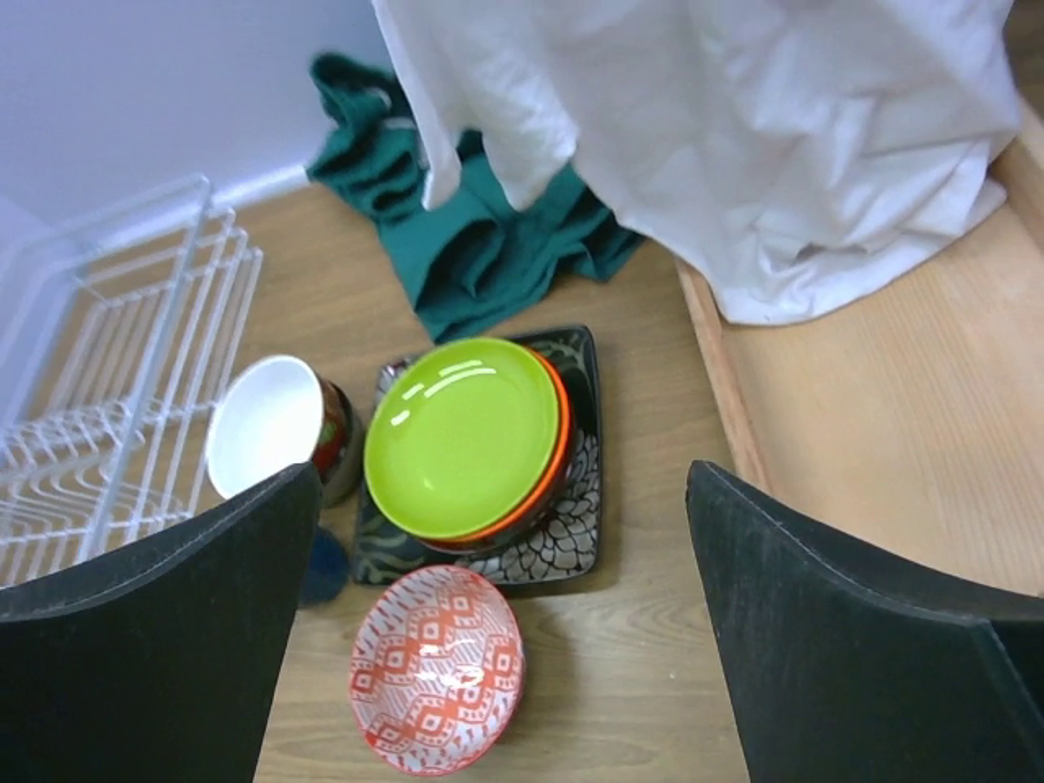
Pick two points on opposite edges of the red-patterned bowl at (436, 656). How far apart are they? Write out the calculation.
Real size: about 10.8 cm
Edge pixels: (351, 671), (522, 671)
Size in the image = 522 - 351 = 171 px
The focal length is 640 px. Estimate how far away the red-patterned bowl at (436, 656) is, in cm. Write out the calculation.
Distance from the camera = focal length * real size / size in the image = 640 * 10.8 / 171 = 40.4 cm
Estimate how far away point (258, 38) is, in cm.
64.6
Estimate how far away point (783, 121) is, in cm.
35.8
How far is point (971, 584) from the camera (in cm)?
7.8
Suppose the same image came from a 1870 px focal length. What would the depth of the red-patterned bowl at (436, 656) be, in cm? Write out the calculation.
Distance from the camera = focal length * real size / size in the image = 1870 * 10.8 / 171 = 118.1 cm
